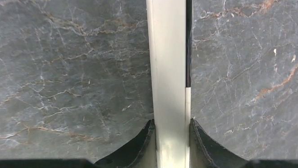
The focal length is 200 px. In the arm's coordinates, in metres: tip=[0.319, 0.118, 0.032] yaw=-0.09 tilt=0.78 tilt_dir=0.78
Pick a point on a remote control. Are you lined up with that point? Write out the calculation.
Remote control: at (169, 82)
Going straight down, the gripper lands at: (173, 123)
Gap right in the image ~ -0.010 m
Gap up in the image ~ 0.036 m
Image right, in the arm's axes = (cos(yaw), sin(yaw)) = (cos(-0.09), sin(-0.09)) = (0.996, -0.090)
Image up, in the arm's axes = (-sin(yaw), cos(yaw)) = (0.090, 0.996)
Move = gap right * image right + gap up * image up = -0.010 * (0.996, -0.090) + 0.036 * (0.090, 0.996) = (-0.007, 0.037) m
Goal = tip + move = (0.319, 0.118) + (-0.007, 0.037) = (0.312, 0.155) m
Length of the move = sqrt((-0.007)**2 + 0.037**2) = 0.038 m
Lined up (within 0.02 m)? 0.038 >= 0.02, so no
